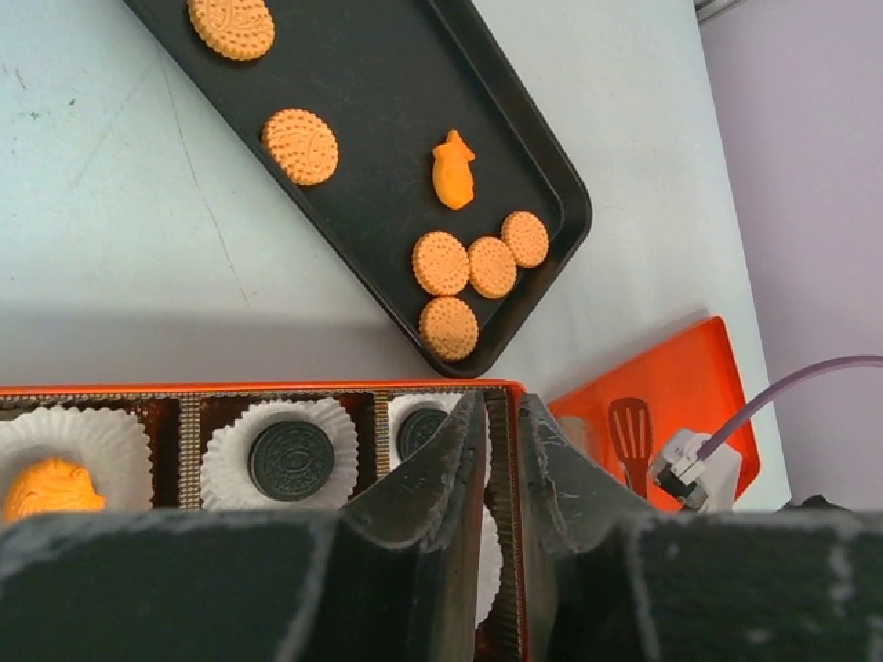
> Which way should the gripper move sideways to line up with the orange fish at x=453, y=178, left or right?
Left
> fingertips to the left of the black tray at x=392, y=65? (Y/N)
N
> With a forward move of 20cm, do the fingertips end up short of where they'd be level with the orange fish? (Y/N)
Y
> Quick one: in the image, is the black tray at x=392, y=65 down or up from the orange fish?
Up
